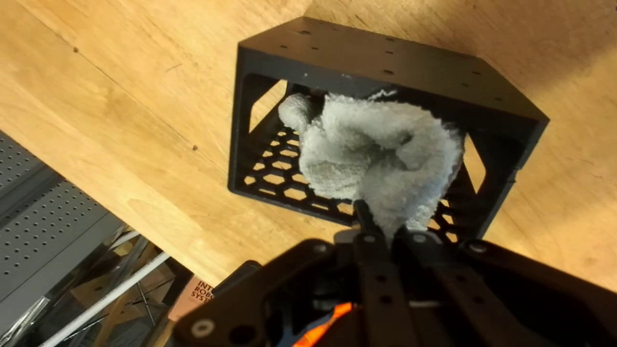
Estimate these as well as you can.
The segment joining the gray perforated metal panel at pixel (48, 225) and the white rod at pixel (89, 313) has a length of 46.1 cm.
